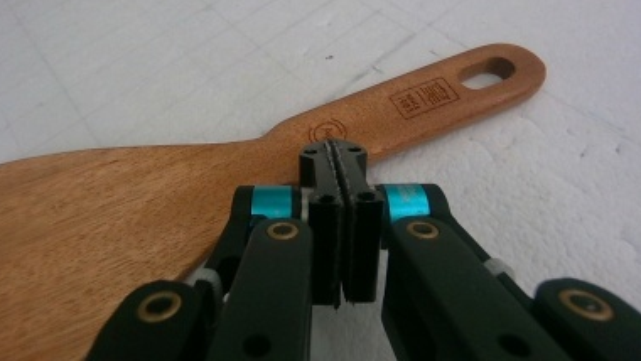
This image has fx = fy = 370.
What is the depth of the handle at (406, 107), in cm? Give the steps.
True span ≈ 2.1 cm
Edge pixels: (395, 77), (420, 142)
Span in pixels = √((420 − 395)² + (142 − 77)²) = 70 px
Depth = focal length × true span / span in pixels = 370 × 2.1 / 70 = 11.1 cm
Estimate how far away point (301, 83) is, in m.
0.132
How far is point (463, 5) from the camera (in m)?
0.144
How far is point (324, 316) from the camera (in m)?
0.091
